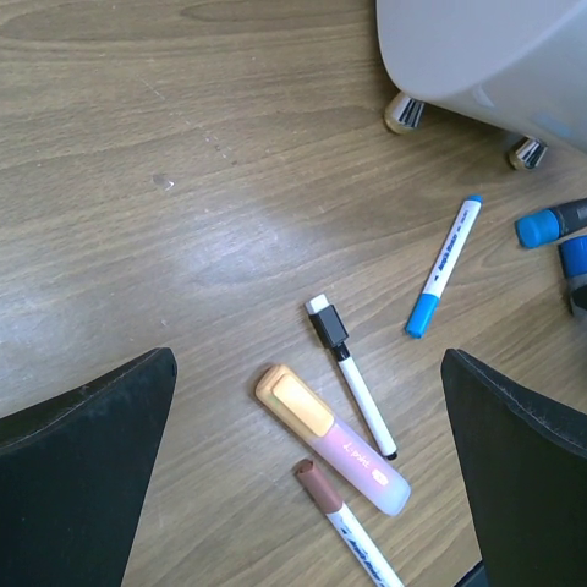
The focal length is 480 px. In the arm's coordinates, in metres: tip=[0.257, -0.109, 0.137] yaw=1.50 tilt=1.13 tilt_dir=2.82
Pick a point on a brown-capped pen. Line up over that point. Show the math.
Brown-capped pen: pixel (343, 520)
Spot straight below the gripper: (208, 374)
Error right in the picture ≈ 0.079 m
Error up in the picture ≈ -0.082 m
Picture right, in the arm's axes = (cos(yaw), sin(yaw)) = (cos(1.50), sin(1.50)) = (0.071, 0.997)
Picture up, in the arm's axes = (-sin(yaw), cos(yaw)) = (-0.997, 0.071)
Move = error right × picture right + error up × picture up = 0.079 × (0.071, 0.997) + (-0.082) × (-0.997, 0.071) = (0.087, 0.073) m
New position = tip + move = (0.257, -0.109) + (0.087, 0.073) = (0.344, -0.036) m
Distance to move = √(0.087² + 0.073²) = 0.114 m
Lined up before the move (within 0.02 m)? 0.114 ≥ 0.02, so no
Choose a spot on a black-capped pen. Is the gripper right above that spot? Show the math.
Black-capped pen: pixel (349, 373)
Spot straight below the gripper: (208, 374)
Error right in the picture ≈ 0.083 m
Error up in the picture ≈ 0.002 m
Picture right, in the arm's axes = (cos(yaw), sin(yaw)) = (cos(1.50), sin(1.50)) = (0.071, 0.997)
Picture up, in the arm's axes = (-sin(yaw), cos(yaw)) = (-0.997, 0.071)
Move = error right × picture right + error up × picture up = 0.083 × (0.071, 0.997) + 0.002 × (-0.997, 0.071) = (0.004, 0.083) m
New position = tip + move = (0.257, -0.109) + (0.004, 0.083) = (0.261, -0.026) m
Distance to move = √(0.004² + 0.083²) = 0.083 m
Lined up (within 0.02 m)? 0.083 ≥ 0.02, so no
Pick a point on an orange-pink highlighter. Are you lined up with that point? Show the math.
Orange-pink highlighter: pixel (330, 440)
Spot straight below the gripper: (208, 374)
Error right in the picture ≈ 0.067 m
Error up in the picture ≈ -0.036 m
Picture right, in the arm's axes = (cos(yaw), sin(yaw)) = (cos(1.50), sin(1.50)) = (0.071, 0.997)
Picture up, in the arm's axes = (-sin(yaw), cos(yaw)) = (-0.997, 0.071)
Move = error right × picture right + error up × picture up = 0.067 × (0.071, 0.997) + (-0.036) × (-0.997, 0.071) = (0.041, 0.064) m
New position = tip + move = (0.257, -0.109) + (0.041, 0.064) = (0.298, -0.045) m
Distance to move = √(0.041² + 0.064²) = 0.076 m
Lined up (within 0.02 m)? 0.076 ≥ 0.02, so no
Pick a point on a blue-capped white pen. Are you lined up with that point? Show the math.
Blue-capped white pen: pixel (443, 267)
Spot straight below the gripper: (208, 374)
Error right in the picture ≈ 0.157 m
Error up in the picture ≈ 0.076 m
Picture right, in the arm's axes = (cos(yaw), sin(yaw)) = (cos(1.50), sin(1.50)) = (0.071, 0.997)
Picture up, in the arm's axes = (-sin(yaw), cos(yaw)) = (-0.997, 0.071)
Move = error right × picture right + error up × picture up = 0.157 × (0.071, 0.997) + 0.076 × (-0.997, 0.071) = (-0.065, 0.162) m
New position = tip + move = (0.257, -0.109) + (-0.065, 0.162) = (0.192, 0.053) m
Distance to move = √((-0.065)² + 0.162²) = 0.175 m
Lined up (within 0.02 m)? 0.175 ≥ 0.02, so no
